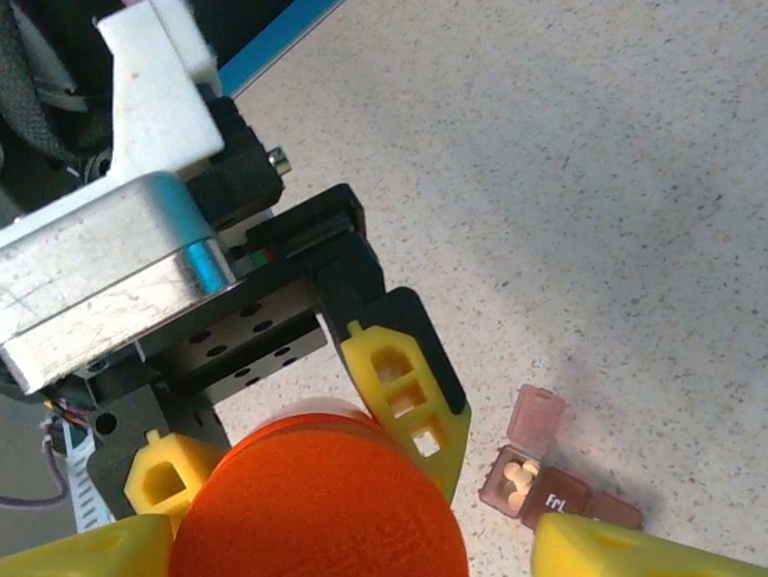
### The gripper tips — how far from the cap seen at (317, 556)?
Approximately 0.009 m.

